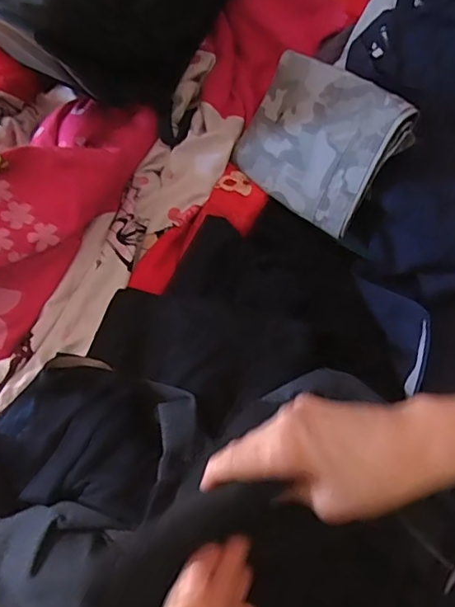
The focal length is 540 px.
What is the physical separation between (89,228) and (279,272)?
0.287 metres

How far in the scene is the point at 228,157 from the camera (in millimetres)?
871

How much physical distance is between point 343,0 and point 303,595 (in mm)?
853

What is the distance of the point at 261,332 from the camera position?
0.699 metres

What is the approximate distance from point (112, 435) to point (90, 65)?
499mm

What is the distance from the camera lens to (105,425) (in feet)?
2.107

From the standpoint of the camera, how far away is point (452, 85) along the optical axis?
2.477ft

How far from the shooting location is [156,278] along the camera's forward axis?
2.494ft

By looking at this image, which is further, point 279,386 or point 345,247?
point 345,247

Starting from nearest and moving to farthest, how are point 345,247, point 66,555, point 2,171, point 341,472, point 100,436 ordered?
1. point 341,472
2. point 66,555
3. point 100,436
4. point 2,171
5. point 345,247

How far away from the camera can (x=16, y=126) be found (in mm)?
888

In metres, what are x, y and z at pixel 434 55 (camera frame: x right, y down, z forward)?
(0.300, -0.358, 0.761)

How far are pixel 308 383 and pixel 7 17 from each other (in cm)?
59.6

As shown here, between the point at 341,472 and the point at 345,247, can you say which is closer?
the point at 341,472

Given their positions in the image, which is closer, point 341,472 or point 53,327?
point 341,472

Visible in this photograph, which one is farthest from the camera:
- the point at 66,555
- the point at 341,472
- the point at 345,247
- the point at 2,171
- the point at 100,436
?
the point at 345,247

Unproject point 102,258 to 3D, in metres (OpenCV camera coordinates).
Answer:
(-0.180, -0.065, 0.781)

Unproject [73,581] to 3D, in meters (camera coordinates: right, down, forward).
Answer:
(-0.147, 0.264, 0.539)

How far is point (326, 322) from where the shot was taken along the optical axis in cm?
71.1

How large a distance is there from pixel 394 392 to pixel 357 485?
39.3cm

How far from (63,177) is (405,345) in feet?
1.680

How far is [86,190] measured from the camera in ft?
2.500

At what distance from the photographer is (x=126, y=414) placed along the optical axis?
2.155 feet
